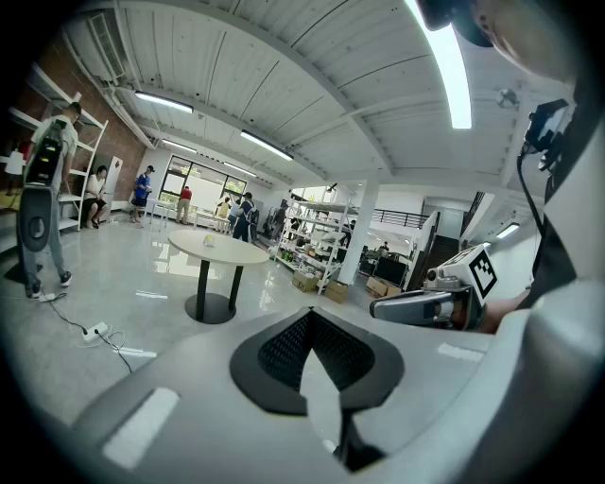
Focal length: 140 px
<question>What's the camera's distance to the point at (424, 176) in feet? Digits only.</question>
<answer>6.9</answer>
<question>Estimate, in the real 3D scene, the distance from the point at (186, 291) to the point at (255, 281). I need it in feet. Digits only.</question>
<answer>4.1</answer>
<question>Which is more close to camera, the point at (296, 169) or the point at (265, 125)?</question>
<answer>point at (265, 125)</answer>
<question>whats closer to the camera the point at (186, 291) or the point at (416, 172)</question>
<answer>point at (186, 291)</answer>
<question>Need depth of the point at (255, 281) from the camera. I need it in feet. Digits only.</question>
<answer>8.3</answer>
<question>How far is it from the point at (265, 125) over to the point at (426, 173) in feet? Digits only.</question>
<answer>10.9</answer>
